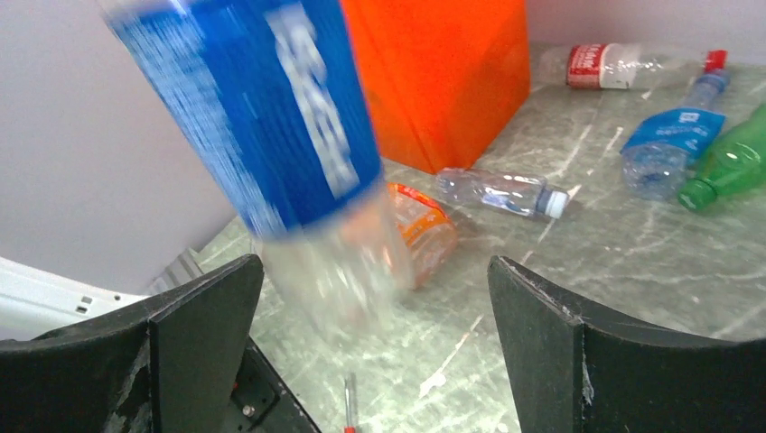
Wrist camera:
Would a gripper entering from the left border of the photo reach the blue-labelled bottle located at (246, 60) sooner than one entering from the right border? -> Yes
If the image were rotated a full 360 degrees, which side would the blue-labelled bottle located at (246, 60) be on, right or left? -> Left
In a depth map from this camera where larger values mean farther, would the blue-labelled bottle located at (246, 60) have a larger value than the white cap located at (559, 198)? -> No
